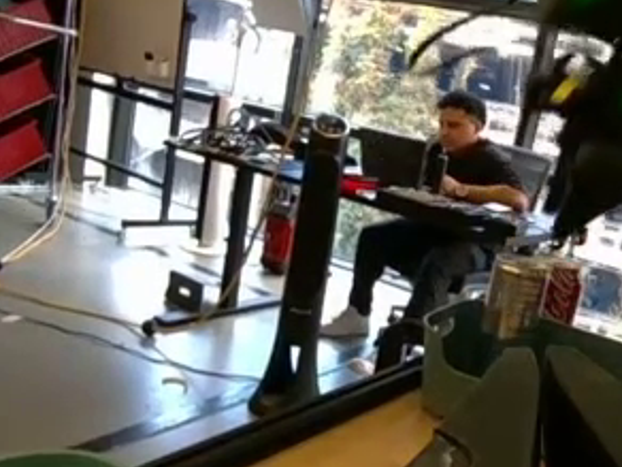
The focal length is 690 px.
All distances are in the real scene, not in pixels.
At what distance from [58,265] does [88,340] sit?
961 mm

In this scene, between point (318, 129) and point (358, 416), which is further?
point (318, 129)

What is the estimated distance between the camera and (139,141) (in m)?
4.498

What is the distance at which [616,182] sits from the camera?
0.520 meters

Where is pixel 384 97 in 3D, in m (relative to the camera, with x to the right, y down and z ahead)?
(0.407, -0.734, 3.752)

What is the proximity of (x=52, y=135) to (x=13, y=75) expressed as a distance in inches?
15.78

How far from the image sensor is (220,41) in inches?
163.28

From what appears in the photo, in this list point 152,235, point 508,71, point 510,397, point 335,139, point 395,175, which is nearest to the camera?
point 510,397

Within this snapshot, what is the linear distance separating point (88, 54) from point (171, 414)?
7.973 ft

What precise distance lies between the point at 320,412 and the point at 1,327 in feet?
8.569

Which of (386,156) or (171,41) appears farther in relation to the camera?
(171,41)

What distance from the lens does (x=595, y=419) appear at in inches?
2.87

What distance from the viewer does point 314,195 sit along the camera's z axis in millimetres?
2362

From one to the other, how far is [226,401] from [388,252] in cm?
87.8

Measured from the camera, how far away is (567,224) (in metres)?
0.567

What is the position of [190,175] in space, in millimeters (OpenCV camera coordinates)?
(-680, -336, 4337)

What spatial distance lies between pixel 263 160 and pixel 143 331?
0.880 meters

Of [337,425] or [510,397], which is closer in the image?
[510,397]

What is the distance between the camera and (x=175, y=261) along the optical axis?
4009 millimetres

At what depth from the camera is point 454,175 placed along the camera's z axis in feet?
8.619

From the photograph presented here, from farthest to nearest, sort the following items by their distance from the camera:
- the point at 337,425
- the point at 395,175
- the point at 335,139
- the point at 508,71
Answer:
the point at 508,71
the point at 395,175
the point at 335,139
the point at 337,425

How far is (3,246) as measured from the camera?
3.798 m

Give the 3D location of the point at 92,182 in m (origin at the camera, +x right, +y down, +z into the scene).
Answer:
(-1.325, -0.314, 4.712)
